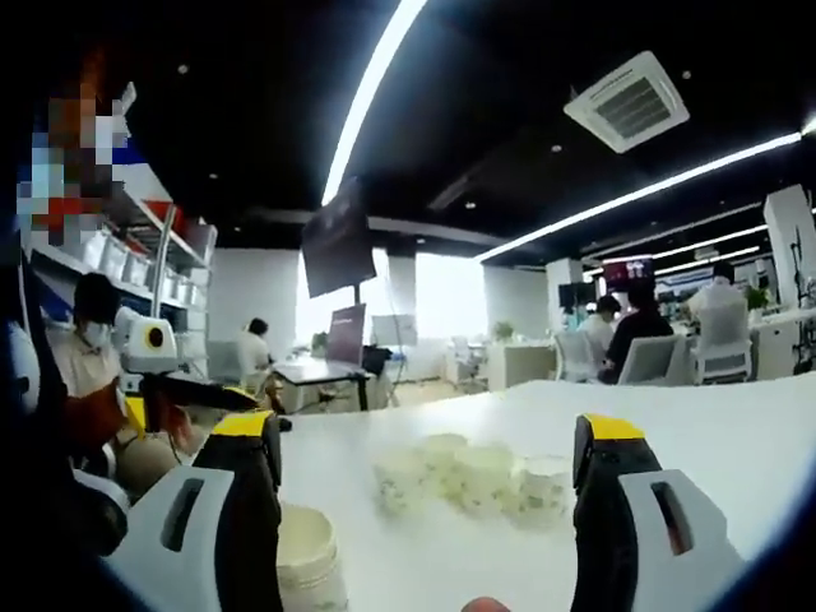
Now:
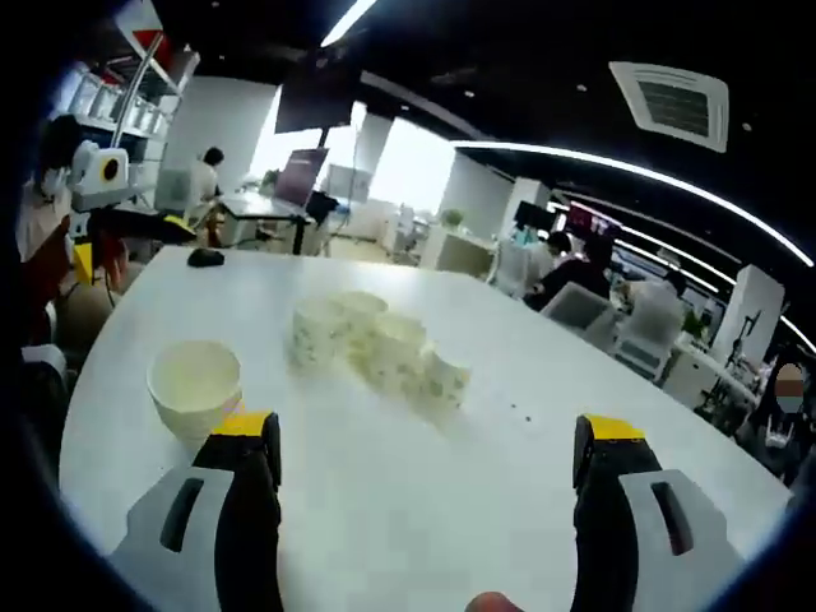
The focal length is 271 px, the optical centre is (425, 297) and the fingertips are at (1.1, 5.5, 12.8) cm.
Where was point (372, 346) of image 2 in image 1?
[461, 480]
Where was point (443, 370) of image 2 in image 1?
[538, 483]
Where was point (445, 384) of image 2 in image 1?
[545, 495]
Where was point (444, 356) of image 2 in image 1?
[536, 469]
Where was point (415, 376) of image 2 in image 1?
[512, 497]
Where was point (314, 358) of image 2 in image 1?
[404, 504]
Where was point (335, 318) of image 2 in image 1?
[418, 463]
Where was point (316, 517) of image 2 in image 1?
out of view
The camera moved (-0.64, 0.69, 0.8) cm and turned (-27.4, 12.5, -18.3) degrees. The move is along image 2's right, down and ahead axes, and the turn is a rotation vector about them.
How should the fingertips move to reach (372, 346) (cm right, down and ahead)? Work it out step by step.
In image 1: (461, 480)
Lens distortion: too large to triangulate
Estimated depth ≈ 32.5 cm
Right of the camera = (x − centre x) × depth / focal length = (372 − 425) × 32.5 / 271 = -6.4 cm
Down from the camera = (y − centre y) × depth / focal length = (346 − 297) × 32.5 / 271 = 5.9 cm
Offset = (right, down, depth) − fingertips = (-6.4, 5.9, 32.5) − (1.1, 5.5, 12.8) = (-7.5, 0.4, 19.7) cm
Between the fingers? no
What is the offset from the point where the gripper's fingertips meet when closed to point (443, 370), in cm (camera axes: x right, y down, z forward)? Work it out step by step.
In image 1: (538, 483)
Lens distortion: too large to triangulate
Estimated depth ≈ 29.7 cm
Right of the camera ≈ 2.0 cm
Down from the camera ≈ 8.3 cm
Offset = (right, down, depth) − fingertips = (2.0, 8.3, 29.7) − (1.1, 5.5, 12.8) = (0.9, 2.8, 16.9) cm
Between the fingers? no
